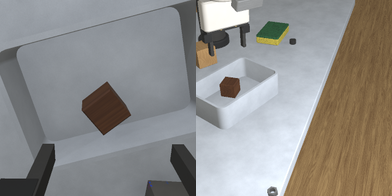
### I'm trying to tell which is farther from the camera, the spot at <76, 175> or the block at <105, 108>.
The spot at <76, 175> is further.

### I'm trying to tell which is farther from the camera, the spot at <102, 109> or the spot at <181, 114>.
The spot at <181, 114> is further.

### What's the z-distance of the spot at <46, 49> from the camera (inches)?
Roughly 8.8in from the viewpoint.

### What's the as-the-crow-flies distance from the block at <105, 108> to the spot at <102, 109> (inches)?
Best guess: 0.1in.

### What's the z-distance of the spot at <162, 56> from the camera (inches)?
The spot at <162, 56> sits about 9.1in away.

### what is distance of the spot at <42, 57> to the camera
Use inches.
Roughly 8.9in from the viewpoint.

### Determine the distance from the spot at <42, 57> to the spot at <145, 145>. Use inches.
Straight line: 5.4in.

